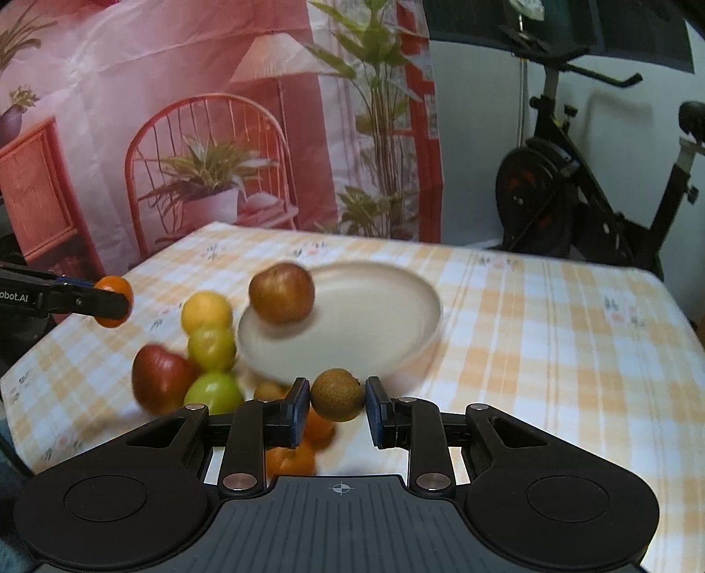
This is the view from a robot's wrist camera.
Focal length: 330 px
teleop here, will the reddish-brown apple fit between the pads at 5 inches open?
yes

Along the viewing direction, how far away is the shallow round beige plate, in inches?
12.5

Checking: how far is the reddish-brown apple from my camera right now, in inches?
12.1

